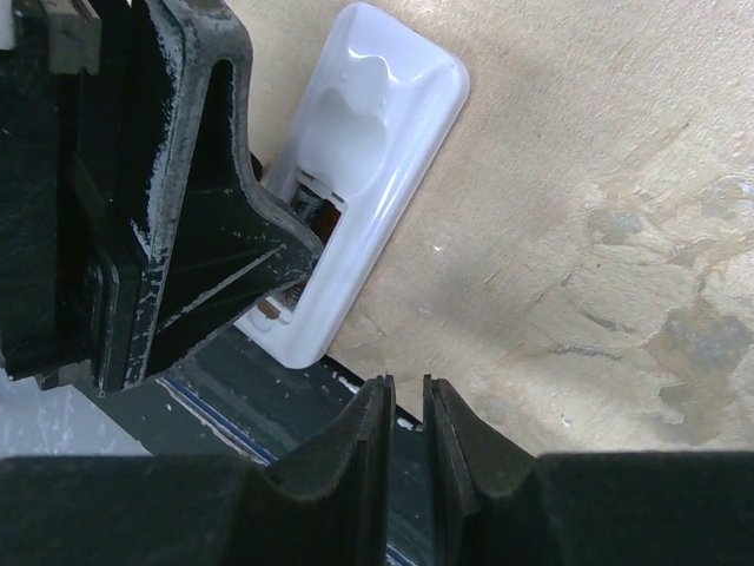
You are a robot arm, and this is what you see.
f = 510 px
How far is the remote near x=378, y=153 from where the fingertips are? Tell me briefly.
The distance from the fingertips to the remote near x=378, y=153 is 2.8 inches.

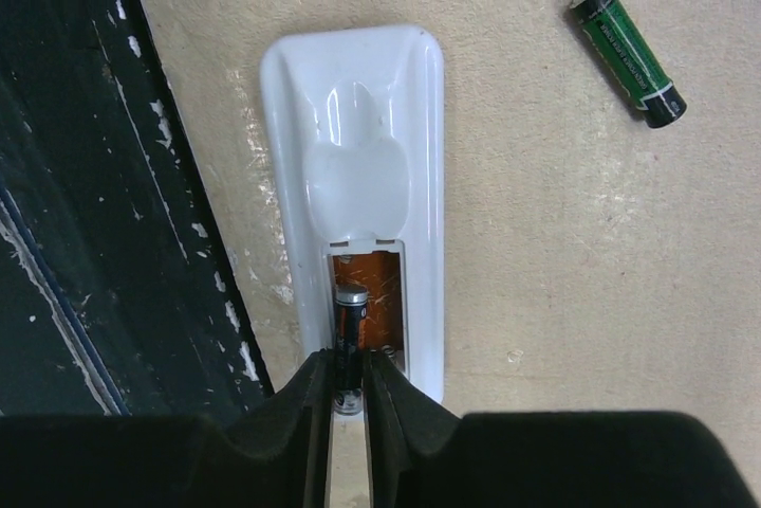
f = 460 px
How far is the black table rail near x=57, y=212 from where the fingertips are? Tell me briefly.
The distance from the fingertips to the black table rail near x=57, y=212 is 4.2 inches.

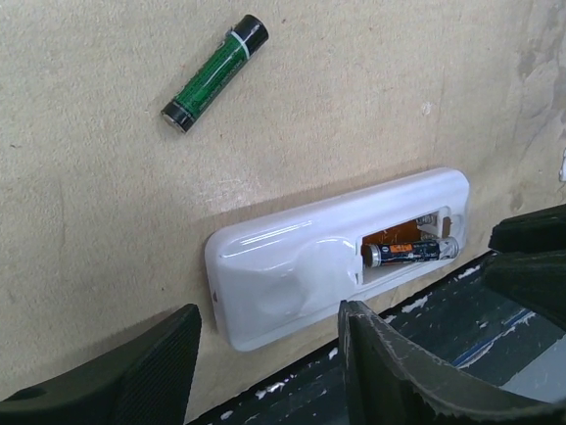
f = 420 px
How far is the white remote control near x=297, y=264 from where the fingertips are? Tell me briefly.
The distance from the fingertips to the white remote control near x=297, y=264 is 0.7 inches.

